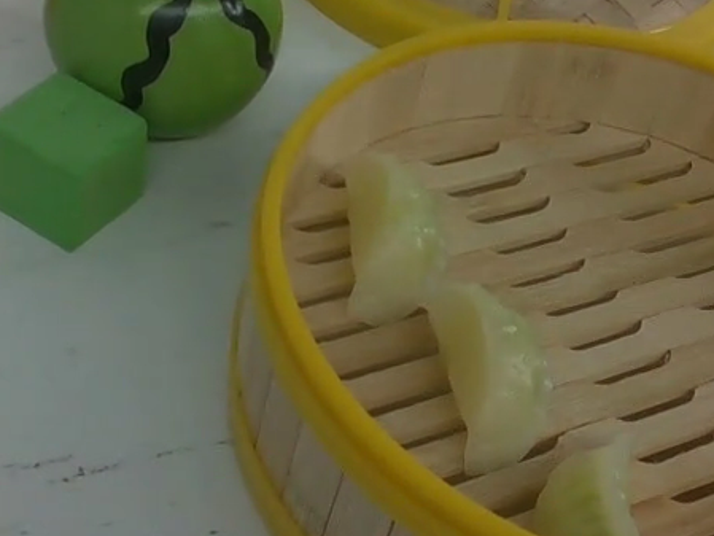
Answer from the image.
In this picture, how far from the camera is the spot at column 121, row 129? Depth: 44.1 cm.
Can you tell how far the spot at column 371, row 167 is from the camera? It's about 42.8 cm away.
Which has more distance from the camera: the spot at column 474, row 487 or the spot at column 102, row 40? The spot at column 102, row 40 is more distant.
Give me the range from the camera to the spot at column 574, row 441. The camera is 38.3 cm from the spot at column 574, row 441.
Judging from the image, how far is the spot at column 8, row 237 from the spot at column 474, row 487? It's about 17.1 cm.
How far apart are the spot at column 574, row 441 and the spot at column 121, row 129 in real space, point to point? Around 16.8 cm, point to point.
